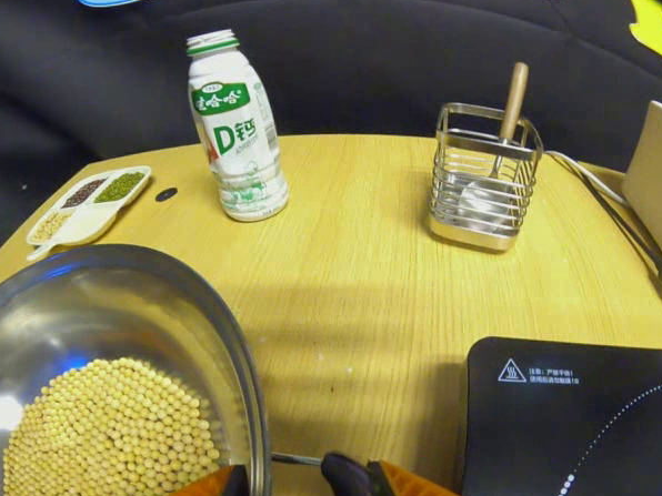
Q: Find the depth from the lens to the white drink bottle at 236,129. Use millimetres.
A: 266 mm.
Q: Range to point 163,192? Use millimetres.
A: Approximately 412 mm.
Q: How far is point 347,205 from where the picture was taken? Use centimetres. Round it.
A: 35 cm or so.
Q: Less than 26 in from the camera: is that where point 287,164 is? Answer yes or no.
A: Yes
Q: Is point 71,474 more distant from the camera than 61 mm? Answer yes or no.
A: Yes
